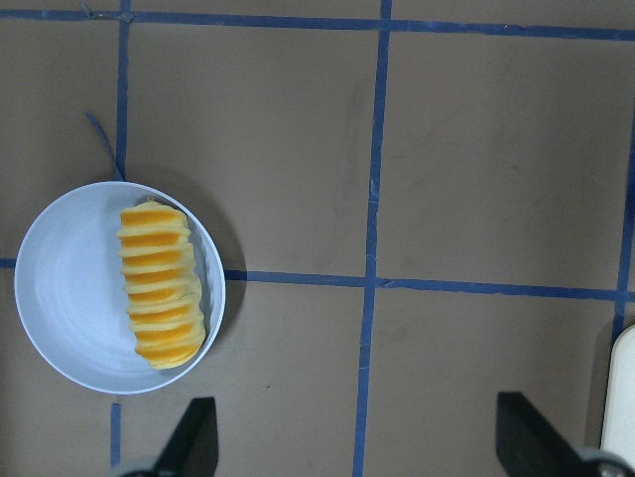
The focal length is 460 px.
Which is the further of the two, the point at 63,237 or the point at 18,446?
the point at 18,446

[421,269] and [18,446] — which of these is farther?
[18,446]

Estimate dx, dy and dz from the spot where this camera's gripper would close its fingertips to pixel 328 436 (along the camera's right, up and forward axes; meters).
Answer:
(-0.002, -0.139, 0.299)

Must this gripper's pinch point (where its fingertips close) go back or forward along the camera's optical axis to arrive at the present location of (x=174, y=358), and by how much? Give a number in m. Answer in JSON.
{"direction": "forward", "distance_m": 0.254}

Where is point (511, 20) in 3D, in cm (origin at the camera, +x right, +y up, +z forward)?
(17.4, 19.7, 41.6)

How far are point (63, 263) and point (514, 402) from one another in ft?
1.45

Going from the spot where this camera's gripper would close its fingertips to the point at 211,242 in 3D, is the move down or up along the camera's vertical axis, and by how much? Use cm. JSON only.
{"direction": "up", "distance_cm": 5.4}

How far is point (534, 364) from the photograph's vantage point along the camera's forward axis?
44.4cm

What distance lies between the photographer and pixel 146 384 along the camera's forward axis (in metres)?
0.44

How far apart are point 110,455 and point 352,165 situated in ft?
1.25

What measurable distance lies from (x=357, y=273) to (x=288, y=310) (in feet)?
0.25

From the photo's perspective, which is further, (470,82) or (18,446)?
(18,446)

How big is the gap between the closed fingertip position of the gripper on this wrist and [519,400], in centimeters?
5.4

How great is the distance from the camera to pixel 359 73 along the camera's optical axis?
0.43 m

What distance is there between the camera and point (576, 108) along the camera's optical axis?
421 mm

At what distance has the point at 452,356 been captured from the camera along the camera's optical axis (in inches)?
17.59

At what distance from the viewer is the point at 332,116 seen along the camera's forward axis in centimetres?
43.0

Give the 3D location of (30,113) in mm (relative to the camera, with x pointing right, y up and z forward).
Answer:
(-278, 120, 441)

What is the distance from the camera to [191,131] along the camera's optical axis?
1.433ft

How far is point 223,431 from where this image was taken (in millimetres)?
463

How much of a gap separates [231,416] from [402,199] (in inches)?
10.75

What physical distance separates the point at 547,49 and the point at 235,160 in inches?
11.93

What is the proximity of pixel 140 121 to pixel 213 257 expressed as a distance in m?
0.15

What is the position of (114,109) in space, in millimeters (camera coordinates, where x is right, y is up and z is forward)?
(-195, 122, 438)

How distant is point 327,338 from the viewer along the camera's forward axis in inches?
17.72
